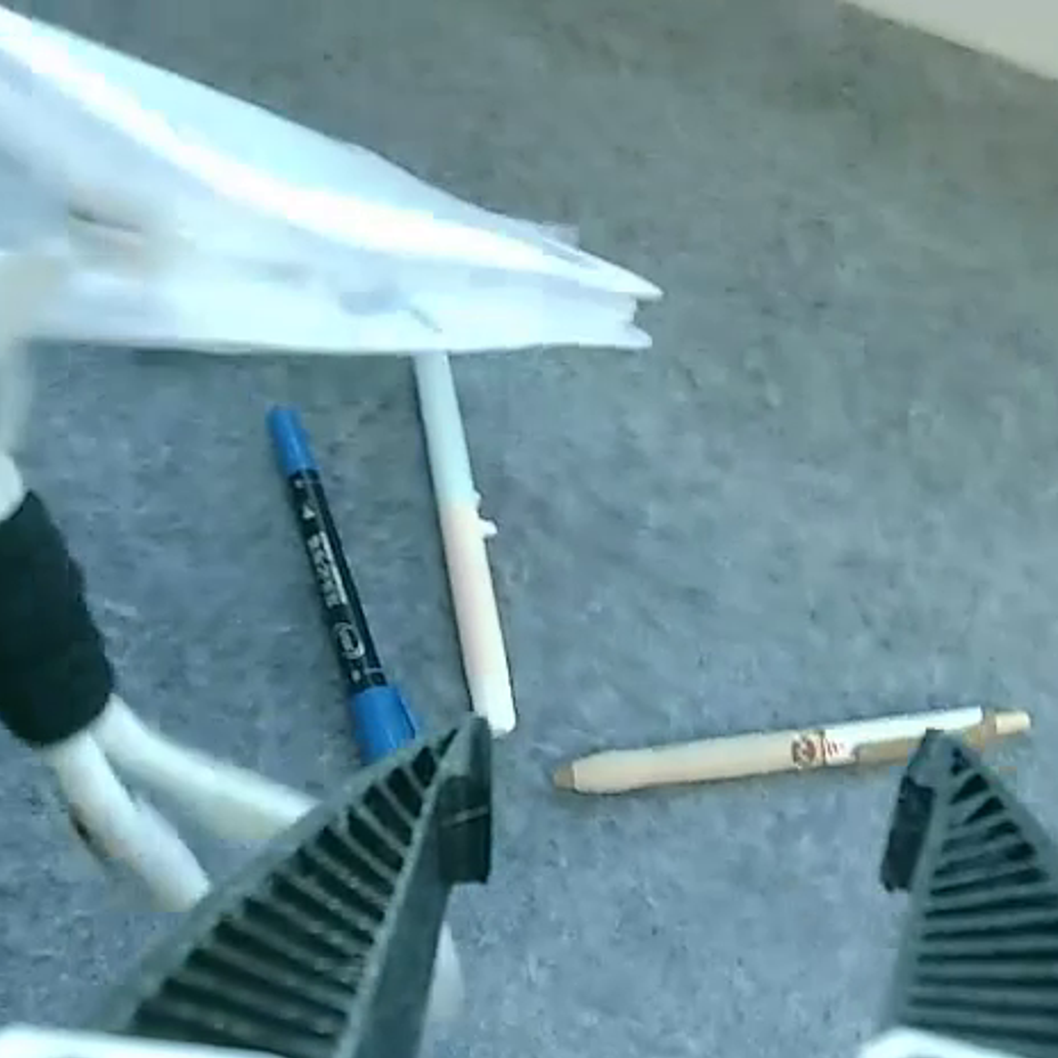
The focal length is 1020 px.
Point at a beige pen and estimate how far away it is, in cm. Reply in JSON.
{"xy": [794, 746], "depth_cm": 29.7}
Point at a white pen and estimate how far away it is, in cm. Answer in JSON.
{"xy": [459, 548], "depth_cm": 30.8}
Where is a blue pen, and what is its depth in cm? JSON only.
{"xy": [327, 584], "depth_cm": 30.0}
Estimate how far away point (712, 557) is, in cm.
32.9
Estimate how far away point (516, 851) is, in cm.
28.3
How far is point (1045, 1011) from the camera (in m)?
0.081
